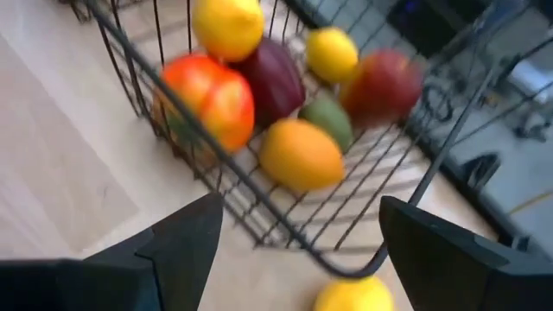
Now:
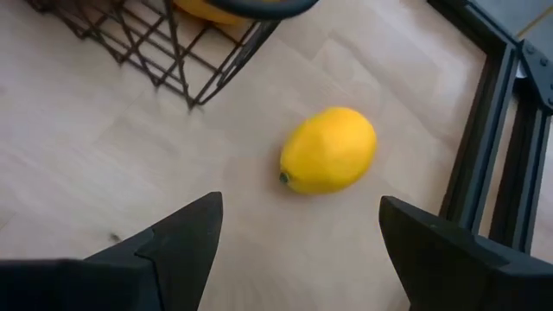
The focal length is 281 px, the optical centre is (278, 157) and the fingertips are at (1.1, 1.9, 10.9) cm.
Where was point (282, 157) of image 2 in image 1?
[316, 309]
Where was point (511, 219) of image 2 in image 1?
out of view
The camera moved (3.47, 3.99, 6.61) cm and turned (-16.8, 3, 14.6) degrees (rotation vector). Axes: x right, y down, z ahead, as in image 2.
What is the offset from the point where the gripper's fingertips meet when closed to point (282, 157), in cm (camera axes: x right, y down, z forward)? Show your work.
Same point in image 1: (316, 309)
Lens distortion: small
With the camera's turn undone = (316, 309) rotated by (16.8, -3, -14.6) degrees = (322, 204)
Disparity in y = 204 - 157 = 47 px
Pixels from centre = 204 - 157 = 47 px
Depth = (focal length · move down - pixels from centre · move ahead) / disparity = (281 · 3.99 - 47 · 6.61) / 47 = (1121.19 - 310.67) / 47 = 810.52 / 47 = 17.2 cm
Right of the camera = (x - centre x) · depth / focal length = (282 - 278) · 17.2 / 281 = 0.2 cm
Down from the camera = (y - centre y) · depth / focal length = (157 - 157) · 17.2 / 281 = 0.0 cm
From the fingertips = (right, down, depth) - fingertips = (0.2, 0.0, 17.2) - (1.1, 1.9, 10.9) = (-0.9, -1.9, 6.3) cm
Would the fingertips close on that exact spot? no
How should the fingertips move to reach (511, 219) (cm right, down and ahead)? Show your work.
Same point in image 1: out of view, so can't triangulate
Depth ≈ 23.5 cm
Right of the camera ≈ 19.7 cm
Down from the camera ≈ 5.2 cm
From the fingertips = (right, down, depth) - fingertips = (19.7, 5.2, 23.5) - (1.1, 1.9, 10.9) = (18.6, 3.3, 12.6) cm
Would the fingertips close on that exact spot? no
